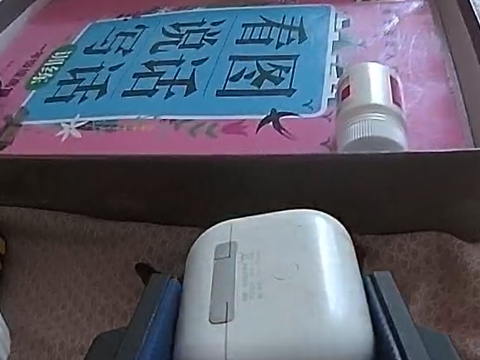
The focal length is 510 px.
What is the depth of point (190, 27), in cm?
30.2
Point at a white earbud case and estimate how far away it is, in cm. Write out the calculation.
Pixel: (274, 309)
Opposite edges: (176, 331), (366, 301)
Size in pixels = √((366 − 176)² + (331 − 301)²) = 192 px
Real size ≈ 4.1 cm
Depth = focal length × real size / size in pixels = 510 × 4.1 / 192 = 10.9 cm
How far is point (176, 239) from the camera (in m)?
0.186
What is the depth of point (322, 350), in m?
0.093
